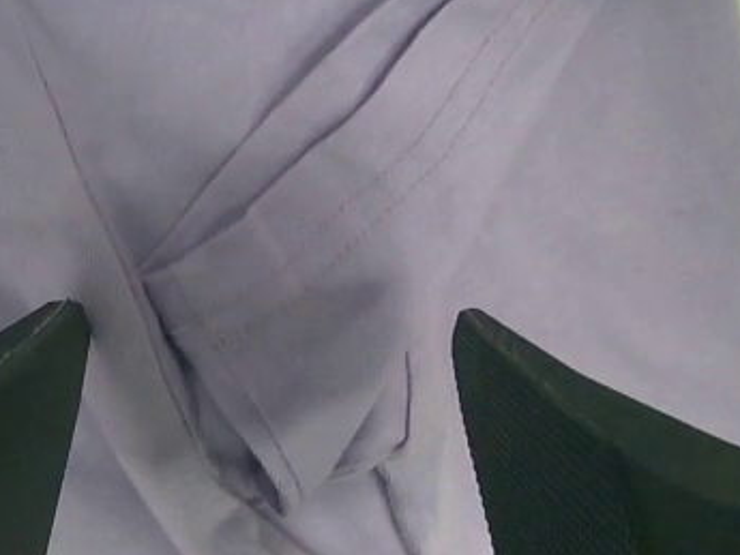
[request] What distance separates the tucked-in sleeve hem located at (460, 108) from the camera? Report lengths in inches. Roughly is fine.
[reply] 7 inches
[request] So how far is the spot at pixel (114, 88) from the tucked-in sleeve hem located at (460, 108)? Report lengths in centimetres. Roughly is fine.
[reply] 7 centimetres
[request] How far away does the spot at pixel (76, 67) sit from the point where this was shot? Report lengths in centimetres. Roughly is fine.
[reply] 15 centimetres
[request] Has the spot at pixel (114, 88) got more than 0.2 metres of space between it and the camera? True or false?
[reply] false
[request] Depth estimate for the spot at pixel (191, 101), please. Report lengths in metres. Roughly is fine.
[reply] 0.16 metres
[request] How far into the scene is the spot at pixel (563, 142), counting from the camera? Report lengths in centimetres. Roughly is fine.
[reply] 19 centimetres
